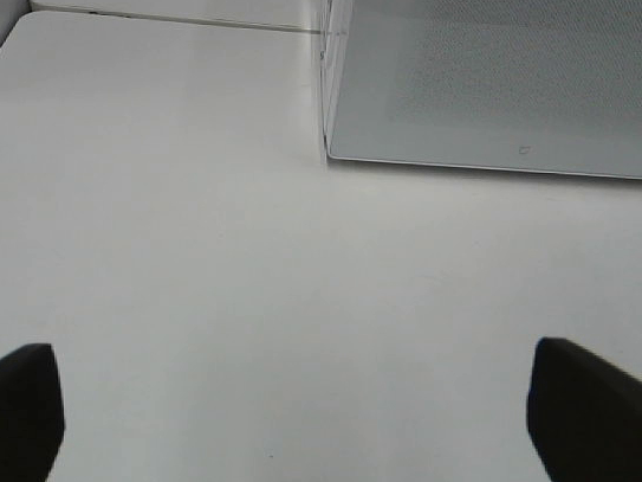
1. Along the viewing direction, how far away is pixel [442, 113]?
It's roughly 47.6 centimetres from the lens.
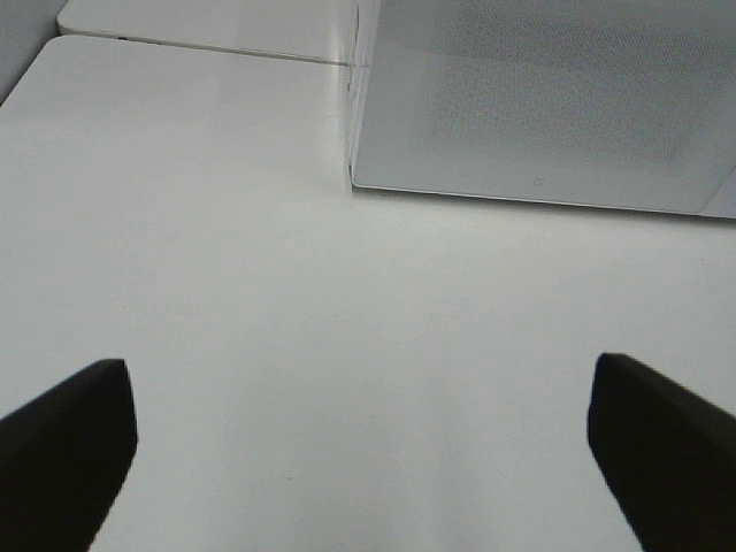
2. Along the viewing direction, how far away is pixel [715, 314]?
It's roughly 47.6 centimetres from the lens.
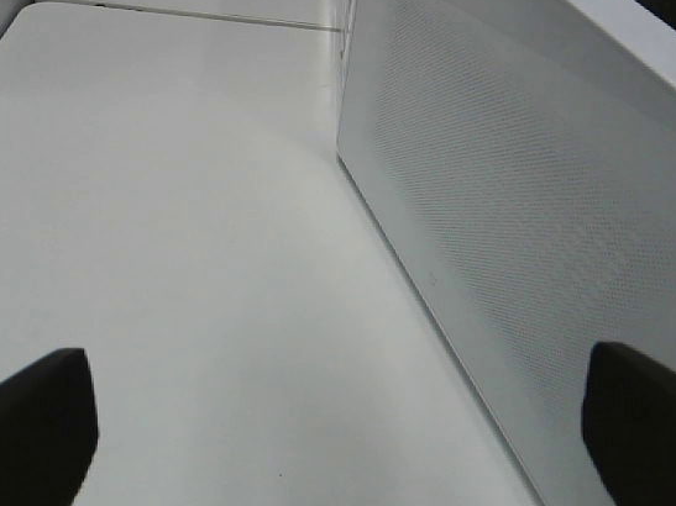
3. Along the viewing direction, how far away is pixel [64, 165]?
It's roughly 49.8 centimetres from the lens.
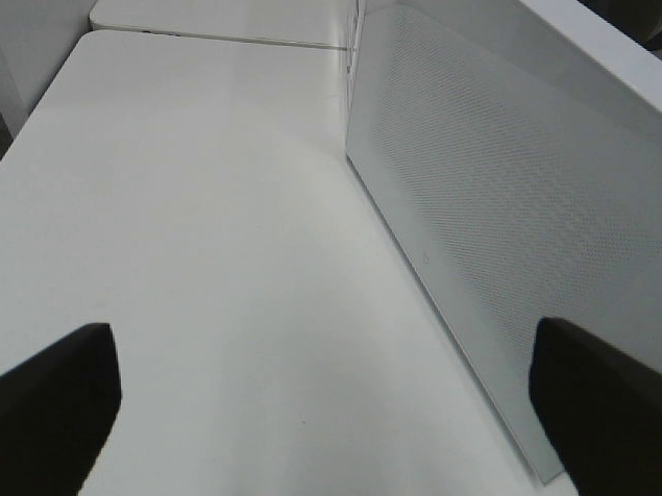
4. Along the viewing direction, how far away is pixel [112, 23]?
It's roughly 66.2 centimetres from the lens.
